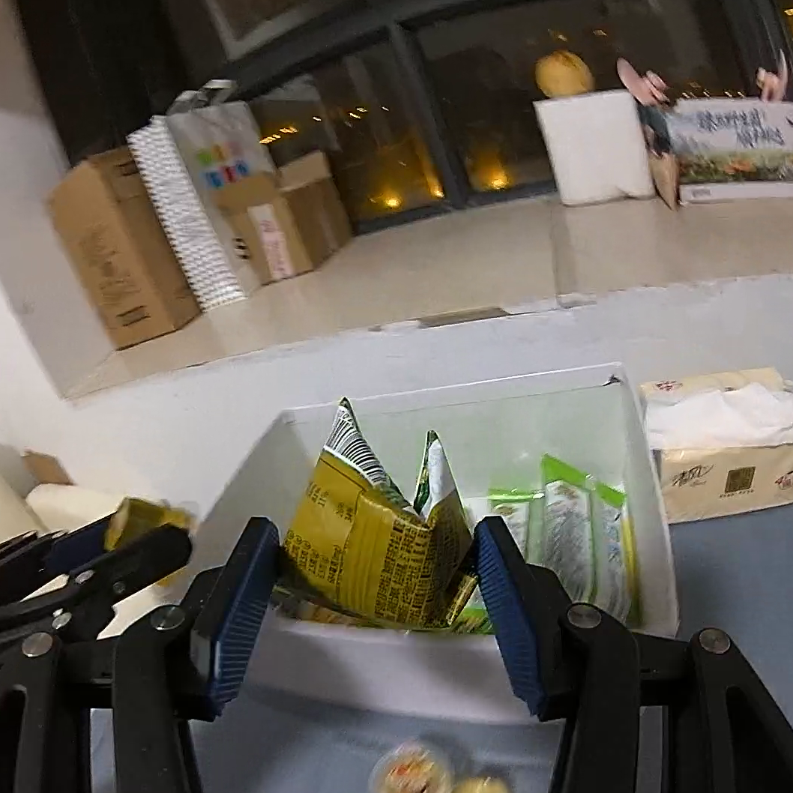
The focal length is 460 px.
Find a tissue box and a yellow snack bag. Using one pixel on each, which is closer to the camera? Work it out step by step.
Tissue box: at (719, 478), depth ~ 25.2 cm
Yellow snack bag: at (373, 555), depth ~ 10.3 cm
Depths: 10.3 < 25.2
Closer to the camera: yellow snack bag
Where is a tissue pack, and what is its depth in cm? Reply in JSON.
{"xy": [731, 441], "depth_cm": 23.5}
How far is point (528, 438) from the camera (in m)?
0.34
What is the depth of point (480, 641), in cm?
16.6
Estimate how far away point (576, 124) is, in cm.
55.8
